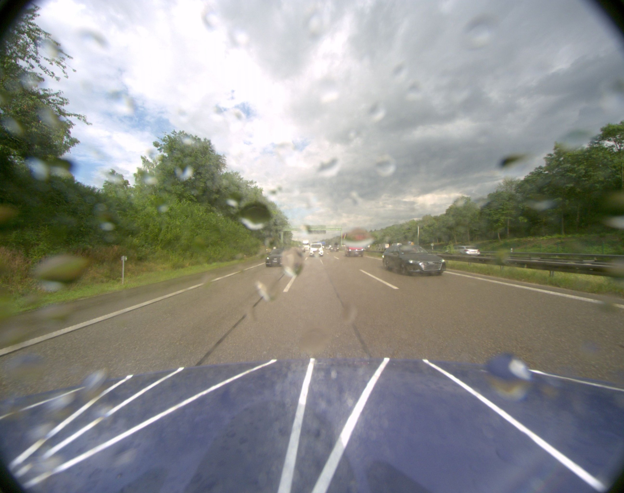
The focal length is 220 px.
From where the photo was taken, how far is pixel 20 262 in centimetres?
880

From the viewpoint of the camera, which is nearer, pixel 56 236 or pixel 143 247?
pixel 56 236

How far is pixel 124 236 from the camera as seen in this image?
15.5m

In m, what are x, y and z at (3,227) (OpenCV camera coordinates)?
(-13.60, -0.94, 9.64)

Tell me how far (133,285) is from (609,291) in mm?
19216

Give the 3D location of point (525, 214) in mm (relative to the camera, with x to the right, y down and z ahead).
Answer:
(63538, -10424, 65713)

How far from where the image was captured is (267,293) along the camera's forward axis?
310 inches

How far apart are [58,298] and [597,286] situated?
18347 millimetres

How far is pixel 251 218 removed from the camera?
146 feet

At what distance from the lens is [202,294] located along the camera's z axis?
8.20m

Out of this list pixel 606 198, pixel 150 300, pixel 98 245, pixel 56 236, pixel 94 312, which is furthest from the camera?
pixel 606 198

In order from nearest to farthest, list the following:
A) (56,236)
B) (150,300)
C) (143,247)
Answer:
(150,300) → (56,236) → (143,247)

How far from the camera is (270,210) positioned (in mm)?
56749

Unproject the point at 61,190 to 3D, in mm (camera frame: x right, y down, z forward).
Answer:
(-16419, -3818, 14314)

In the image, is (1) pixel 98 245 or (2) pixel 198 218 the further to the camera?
(2) pixel 198 218

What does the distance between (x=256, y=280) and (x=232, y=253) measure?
62.1ft

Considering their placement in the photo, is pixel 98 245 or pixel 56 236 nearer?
pixel 56 236

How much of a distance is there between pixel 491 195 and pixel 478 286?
53494 mm

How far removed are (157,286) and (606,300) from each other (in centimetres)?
1554

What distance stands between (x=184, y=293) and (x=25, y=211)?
11.3 metres

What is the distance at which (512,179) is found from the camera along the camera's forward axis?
5723 centimetres

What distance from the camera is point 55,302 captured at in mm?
7597

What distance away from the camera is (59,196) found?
1418cm
